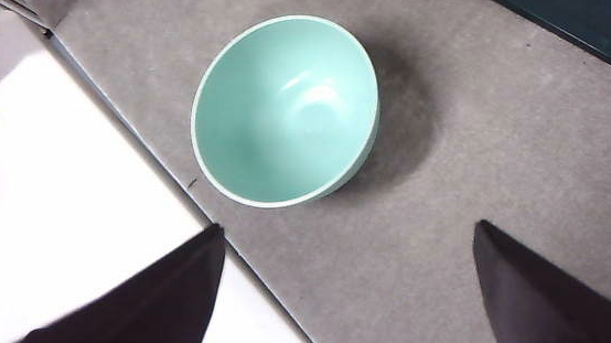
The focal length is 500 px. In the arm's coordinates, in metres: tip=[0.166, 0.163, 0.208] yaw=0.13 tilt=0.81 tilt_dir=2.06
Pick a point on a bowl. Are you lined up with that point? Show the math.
Bowl: at (285, 122)
Where the gripper would land if it went straight down: (458, 284)
Error right in the image ~ -0.111 m
Error up in the image ~ 0.107 m
Image right, in the arm's axes = (cos(yaw), sin(yaw)) = (cos(0.13), sin(0.13)) = (0.992, 0.130)
Image up, in the arm's axes = (-sin(yaw), cos(yaw)) = (-0.130, 0.992)
Move = error right * image right + error up * image up = -0.111 * (0.992, 0.130) + 0.107 * (-0.130, 0.992) = (-0.124, 0.092) m
Goal = tip + move = (0.166, 0.163) + (-0.124, 0.092) = (0.042, 0.255) m
Length of the move = sqrt((-0.124)**2 + 0.092**2) = 0.154 m
Lined up (within 0.02 m)? 0.154 >= 0.02, so no
